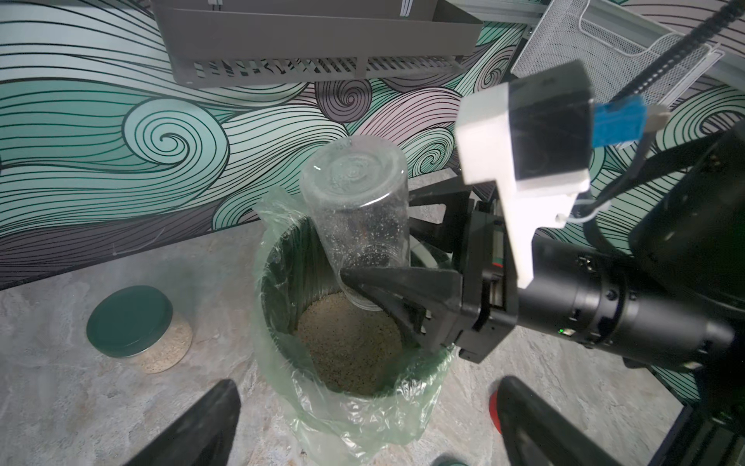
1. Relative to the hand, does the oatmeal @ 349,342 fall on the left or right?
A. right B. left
B. left
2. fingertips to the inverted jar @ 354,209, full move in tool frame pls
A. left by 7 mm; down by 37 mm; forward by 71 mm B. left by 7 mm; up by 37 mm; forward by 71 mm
B. left by 7 mm; up by 37 mm; forward by 71 mm
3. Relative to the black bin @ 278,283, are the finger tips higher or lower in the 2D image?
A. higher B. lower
B. lower
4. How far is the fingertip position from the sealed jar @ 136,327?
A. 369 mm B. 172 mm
A. 369 mm
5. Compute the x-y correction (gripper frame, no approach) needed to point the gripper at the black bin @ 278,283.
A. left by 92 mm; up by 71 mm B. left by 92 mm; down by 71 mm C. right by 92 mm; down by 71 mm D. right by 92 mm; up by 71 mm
B. left by 92 mm; down by 71 mm
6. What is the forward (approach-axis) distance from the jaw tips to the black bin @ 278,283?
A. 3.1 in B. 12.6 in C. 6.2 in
C. 6.2 in
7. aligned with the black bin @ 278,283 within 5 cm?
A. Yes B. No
B. No
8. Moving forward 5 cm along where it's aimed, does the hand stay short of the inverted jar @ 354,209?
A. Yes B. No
A. Yes
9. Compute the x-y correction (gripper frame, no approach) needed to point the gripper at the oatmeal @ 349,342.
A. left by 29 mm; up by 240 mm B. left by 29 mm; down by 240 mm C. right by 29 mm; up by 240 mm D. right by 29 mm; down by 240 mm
B. left by 29 mm; down by 240 mm
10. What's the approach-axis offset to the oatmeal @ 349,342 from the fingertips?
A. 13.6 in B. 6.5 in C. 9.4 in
C. 9.4 in
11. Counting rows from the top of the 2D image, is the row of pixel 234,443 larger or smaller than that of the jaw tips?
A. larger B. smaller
A. larger
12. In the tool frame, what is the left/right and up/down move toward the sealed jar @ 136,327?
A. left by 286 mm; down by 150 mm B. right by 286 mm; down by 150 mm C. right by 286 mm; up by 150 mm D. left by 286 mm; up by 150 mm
A. left by 286 mm; down by 150 mm
